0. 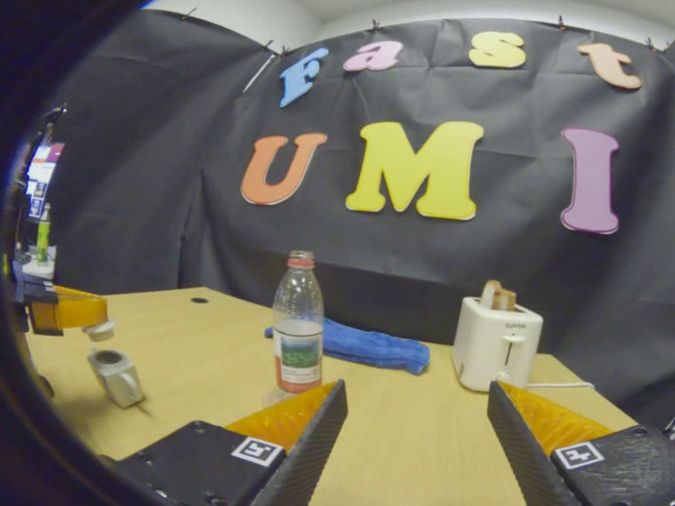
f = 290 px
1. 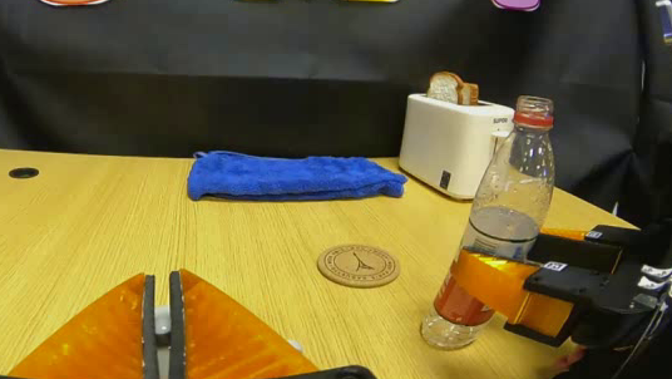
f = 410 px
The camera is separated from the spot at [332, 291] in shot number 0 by 735 millimetres.
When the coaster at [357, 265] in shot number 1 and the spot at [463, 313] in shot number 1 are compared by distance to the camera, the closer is the spot at [463, 313] in shot number 1.
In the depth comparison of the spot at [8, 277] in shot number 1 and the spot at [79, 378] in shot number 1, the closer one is the spot at [79, 378] in shot number 1.
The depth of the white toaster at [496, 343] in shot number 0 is 350 millimetres.
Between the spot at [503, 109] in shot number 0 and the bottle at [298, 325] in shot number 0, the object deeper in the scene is the spot at [503, 109] in shot number 0.
